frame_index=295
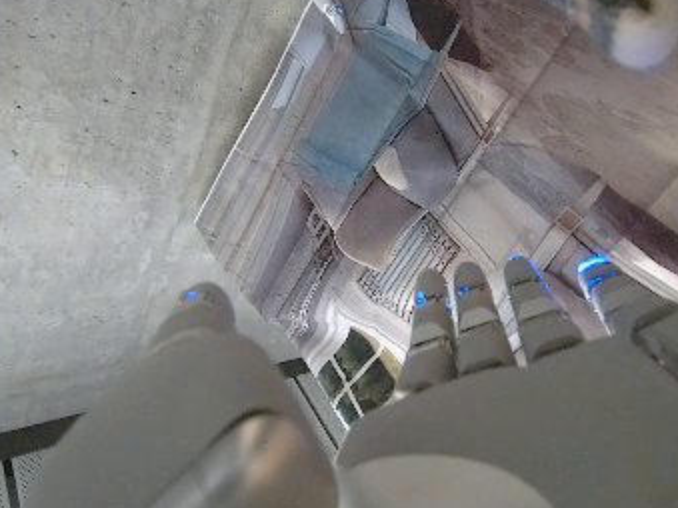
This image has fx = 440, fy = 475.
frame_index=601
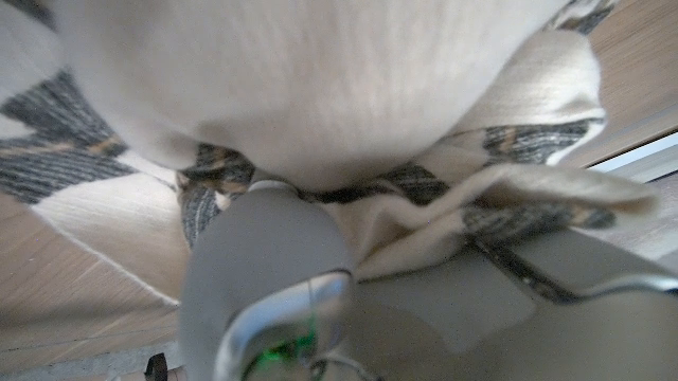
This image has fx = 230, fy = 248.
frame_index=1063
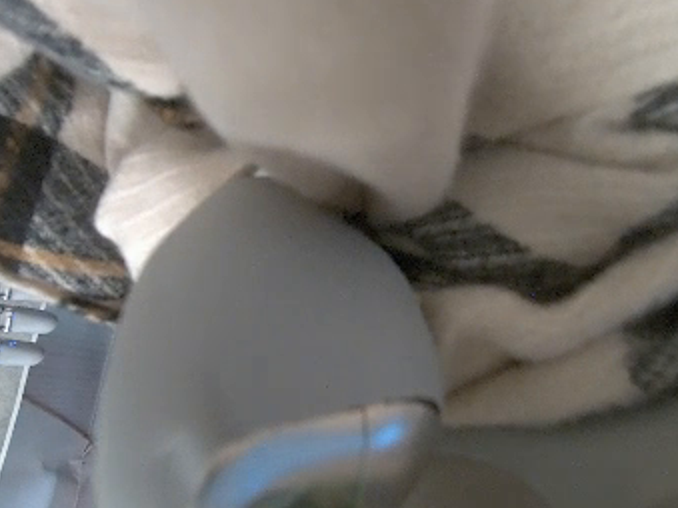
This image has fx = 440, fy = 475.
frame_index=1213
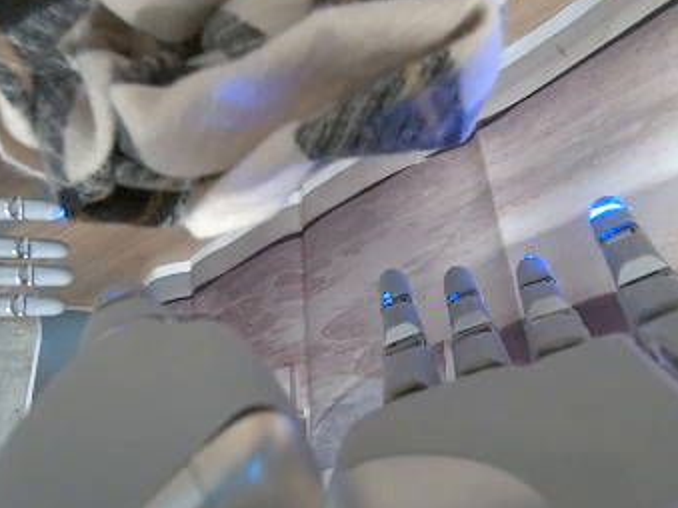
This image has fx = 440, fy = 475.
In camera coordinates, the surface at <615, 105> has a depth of 31.2 centimetres.
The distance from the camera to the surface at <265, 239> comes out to 56.9 centimetres.
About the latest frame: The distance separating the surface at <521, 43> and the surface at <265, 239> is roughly 35.0 centimetres.
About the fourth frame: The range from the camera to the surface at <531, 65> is 36.8 centimetres.
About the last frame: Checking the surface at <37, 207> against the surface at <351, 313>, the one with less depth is the surface at <37, 207>.
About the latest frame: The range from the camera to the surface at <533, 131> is 35.3 centimetres.
